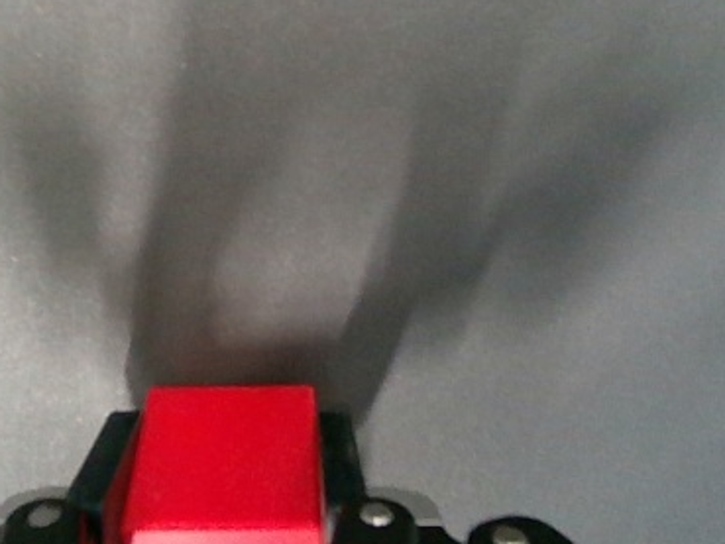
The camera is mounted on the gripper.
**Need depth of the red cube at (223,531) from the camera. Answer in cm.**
13.1

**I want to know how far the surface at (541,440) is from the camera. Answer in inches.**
7.1

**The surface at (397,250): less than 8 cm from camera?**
No

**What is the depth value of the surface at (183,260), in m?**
0.145

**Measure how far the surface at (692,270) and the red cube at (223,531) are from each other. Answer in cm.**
10.6

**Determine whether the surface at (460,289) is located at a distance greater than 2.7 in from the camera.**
Yes

